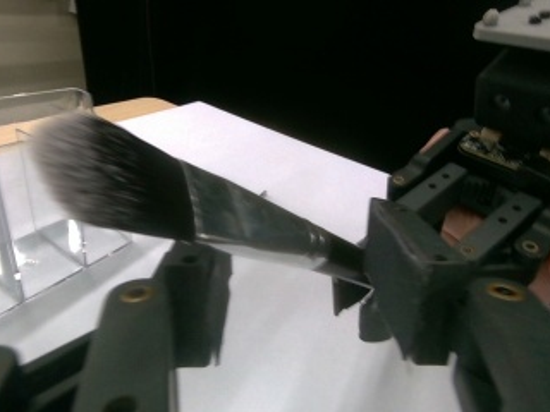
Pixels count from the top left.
The surface at (325, 28) lies at roughly 88 cm from the camera.
Of the surface at (31, 47) and the surface at (547, 114), the one farther from the camera is the surface at (31, 47).
The distance between the lens and the surface at (268, 115) is 104 cm.
The depth of the surface at (42, 227) is 20 cm.
